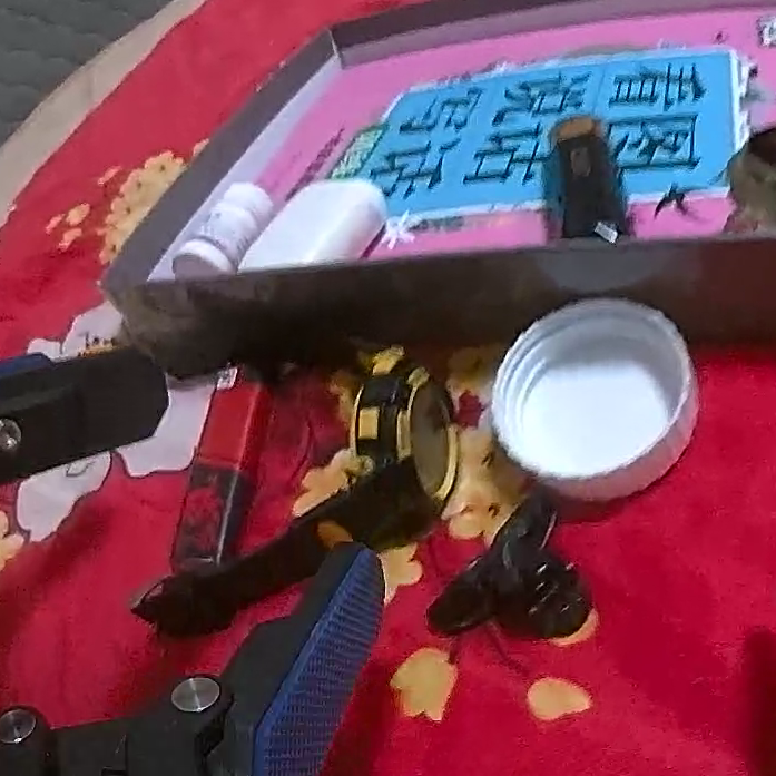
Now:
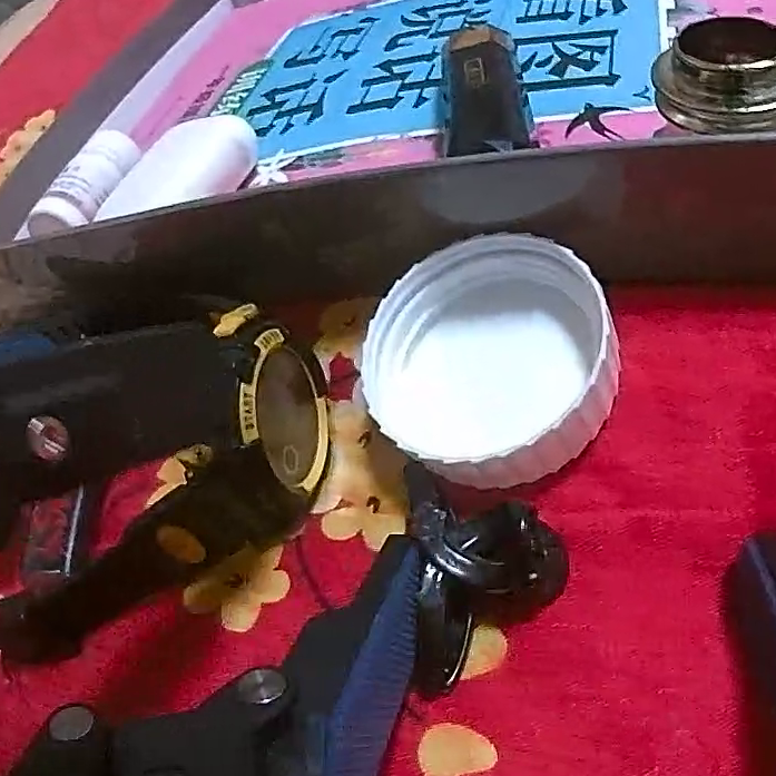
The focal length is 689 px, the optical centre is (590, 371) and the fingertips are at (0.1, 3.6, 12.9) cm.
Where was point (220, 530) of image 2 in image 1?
[367, 528]
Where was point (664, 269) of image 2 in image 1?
[734, 330]
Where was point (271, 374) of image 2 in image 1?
[417, 405]
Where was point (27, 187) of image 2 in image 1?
[162, 228]
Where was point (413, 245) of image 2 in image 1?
[525, 302]
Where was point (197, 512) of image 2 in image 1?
[354, 510]
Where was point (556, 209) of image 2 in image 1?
[648, 281]
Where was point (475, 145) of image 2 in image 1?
[584, 229]
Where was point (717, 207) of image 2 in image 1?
out of view
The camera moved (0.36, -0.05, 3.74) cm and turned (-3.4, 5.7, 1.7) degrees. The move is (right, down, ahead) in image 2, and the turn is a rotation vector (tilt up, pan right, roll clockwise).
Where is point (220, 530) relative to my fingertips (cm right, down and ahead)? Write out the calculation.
In image 1: (367, 528)
Lens distortion: too large to triangulate
Estimated depth ≈ 11.9 cm
Right of the camera ≈ -7.3 cm
Down from the camera ≈ 3.1 cm
Offset = (right, down, depth) - fingertips = (-7.3, 3.1, 11.9) - (0.1, 3.6, 12.9) = (-7.4, -0.5, -1.0) cm
Between the fingers? no
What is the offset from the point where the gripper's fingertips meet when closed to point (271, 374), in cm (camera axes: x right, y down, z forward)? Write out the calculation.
In image 1: (417, 405)
Lens distortion: too large to triangulate
Estimated depth ≈ 12.4 cm
Right of the camera ≈ -6.2 cm
Down from the camera ≈ 0.1 cm
Offset = (right, down, depth) - fingertips = (-6.2, 0.1, 12.4) - (0.1, 3.6, 12.9) = (-6.3, -3.5, -0.5) cm
Between the fingers? no
